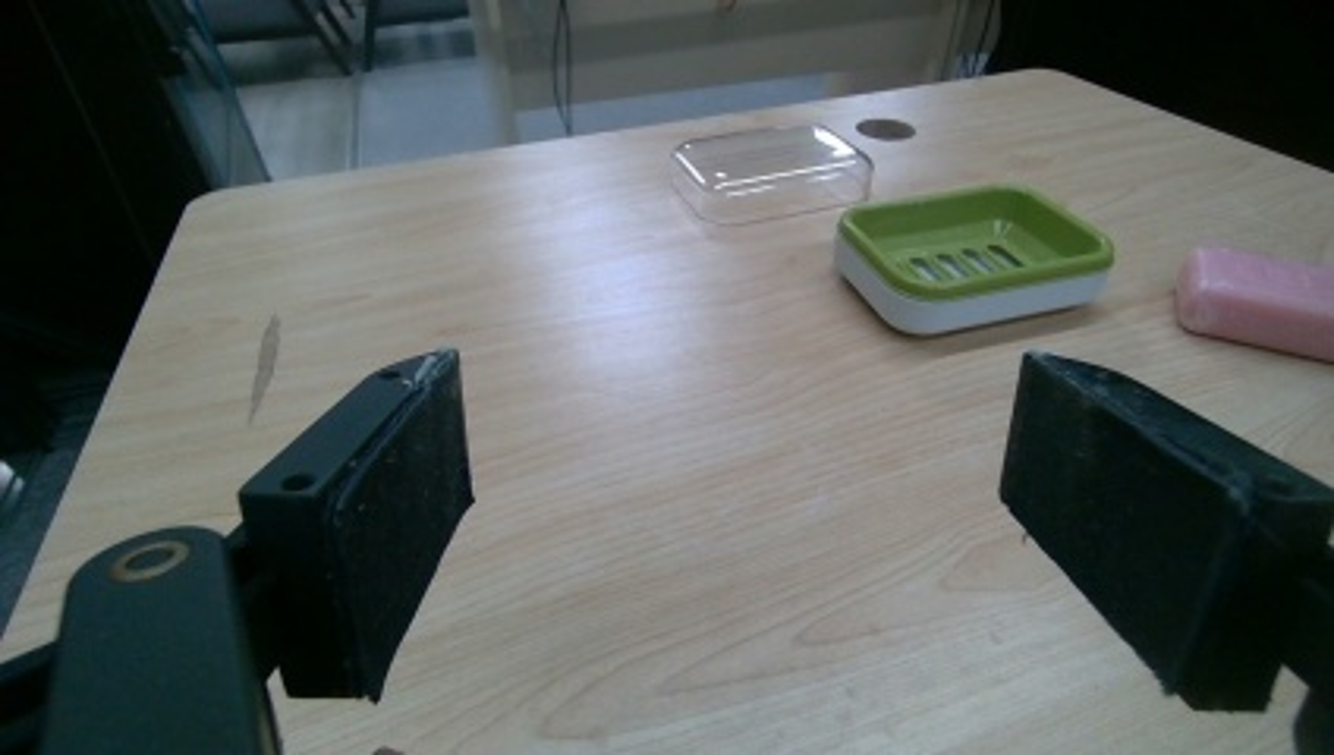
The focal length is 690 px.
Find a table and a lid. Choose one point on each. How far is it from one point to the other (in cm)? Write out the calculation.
Table: at (772, 533), depth: about 26.7 cm
Lid: at (772, 168), depth: about 47.4 cm
Gap in the image plane: about 20.9 cm
Depth gap = 47.4 - 26.7 = 20.7 cm
Distance = sqrt(gap in the image plane^2 + depth gap^2) = sqrt(20.9^2 + 20.7^2) = 29.4 cm
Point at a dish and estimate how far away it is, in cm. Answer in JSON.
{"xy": [973, 250], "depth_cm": 40.2}
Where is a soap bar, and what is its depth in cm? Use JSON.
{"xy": [1269, 297], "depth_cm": 33.3}
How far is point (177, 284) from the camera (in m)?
0.42
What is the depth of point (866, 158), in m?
0.48
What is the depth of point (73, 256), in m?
1.20
